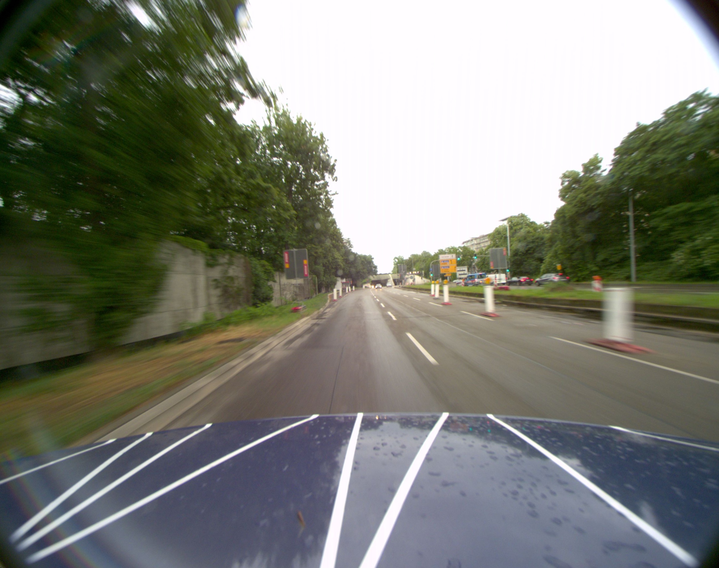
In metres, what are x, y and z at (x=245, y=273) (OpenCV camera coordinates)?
(-7.40, -0.85, 16.26)

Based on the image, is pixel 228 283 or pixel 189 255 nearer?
pixel 189 255

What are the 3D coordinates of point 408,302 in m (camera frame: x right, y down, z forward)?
(3.83, 1.30, 20.50)

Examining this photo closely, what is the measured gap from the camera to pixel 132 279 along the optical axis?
5.66 m

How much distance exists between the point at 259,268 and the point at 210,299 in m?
8.86

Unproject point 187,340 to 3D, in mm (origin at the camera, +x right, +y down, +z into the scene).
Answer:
(-6204, 1934, 9027)

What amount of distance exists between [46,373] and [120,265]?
5.99 meters

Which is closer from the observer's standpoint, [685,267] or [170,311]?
[170,311]

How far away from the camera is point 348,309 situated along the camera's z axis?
1680 cm

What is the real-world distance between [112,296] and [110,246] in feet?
4.31

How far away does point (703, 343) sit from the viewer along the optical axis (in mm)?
6131

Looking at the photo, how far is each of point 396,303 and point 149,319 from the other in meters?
16.2

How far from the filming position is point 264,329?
30.3ft

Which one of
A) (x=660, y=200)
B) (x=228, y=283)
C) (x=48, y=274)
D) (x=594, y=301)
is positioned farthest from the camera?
(x=660, y=200)

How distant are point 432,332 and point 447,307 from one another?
25.7 ft

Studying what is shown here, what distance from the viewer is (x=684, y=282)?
2333 centimetres

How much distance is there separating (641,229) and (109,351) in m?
50.9

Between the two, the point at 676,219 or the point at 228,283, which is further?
the point at 676,219

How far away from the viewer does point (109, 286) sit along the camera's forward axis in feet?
16.0

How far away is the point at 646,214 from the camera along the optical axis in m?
29.1

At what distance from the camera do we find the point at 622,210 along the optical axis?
32202mm

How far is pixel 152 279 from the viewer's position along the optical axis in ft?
18.3

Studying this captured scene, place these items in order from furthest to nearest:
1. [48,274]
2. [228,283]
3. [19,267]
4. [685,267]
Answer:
[685,267], [228,283], [48,274], [19,267]
